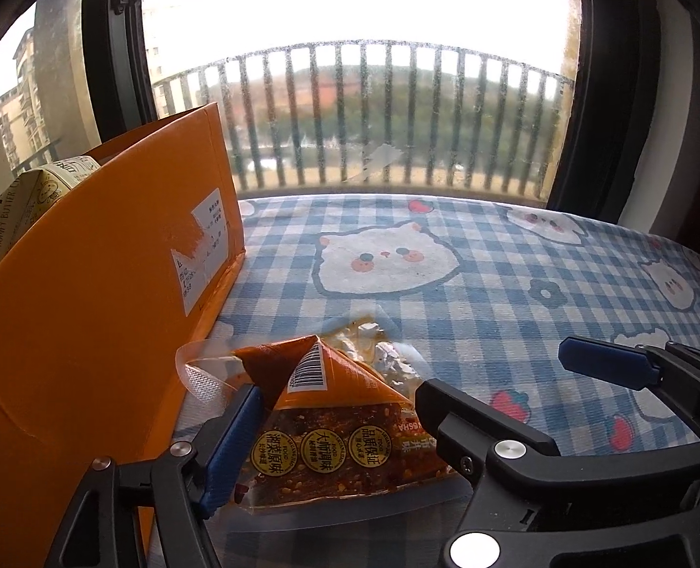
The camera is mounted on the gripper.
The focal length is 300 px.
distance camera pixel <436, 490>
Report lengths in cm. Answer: Close to 9.5 centimeters.
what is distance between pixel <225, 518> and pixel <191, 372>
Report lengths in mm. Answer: Around 63 millimeters.
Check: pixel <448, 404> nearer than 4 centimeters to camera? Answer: No.
